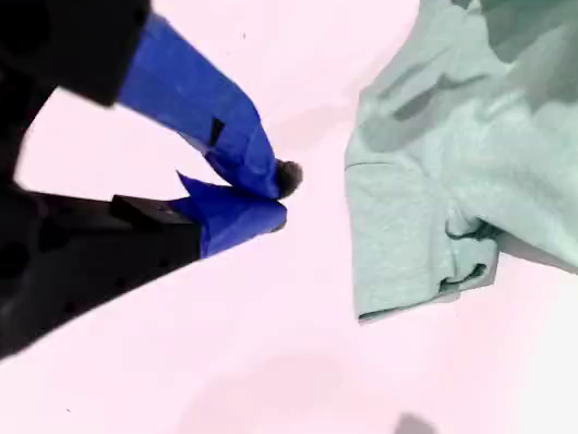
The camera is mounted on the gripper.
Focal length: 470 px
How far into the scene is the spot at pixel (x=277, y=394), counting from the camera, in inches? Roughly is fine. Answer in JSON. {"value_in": 8}
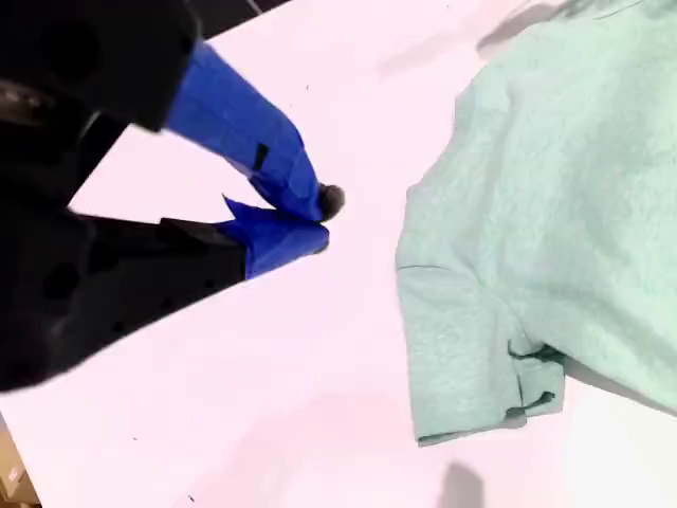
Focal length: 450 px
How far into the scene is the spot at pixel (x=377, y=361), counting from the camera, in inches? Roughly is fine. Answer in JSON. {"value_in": 8}
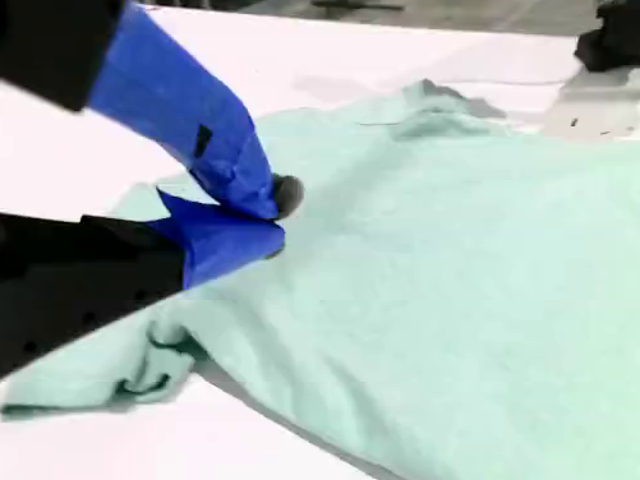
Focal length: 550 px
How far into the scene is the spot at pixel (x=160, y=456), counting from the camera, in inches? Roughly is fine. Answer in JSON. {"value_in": 7}
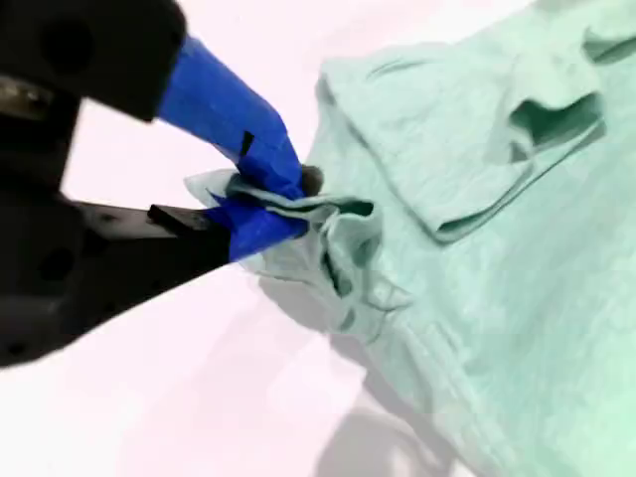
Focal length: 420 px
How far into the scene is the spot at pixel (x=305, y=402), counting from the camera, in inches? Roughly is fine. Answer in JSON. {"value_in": 6}
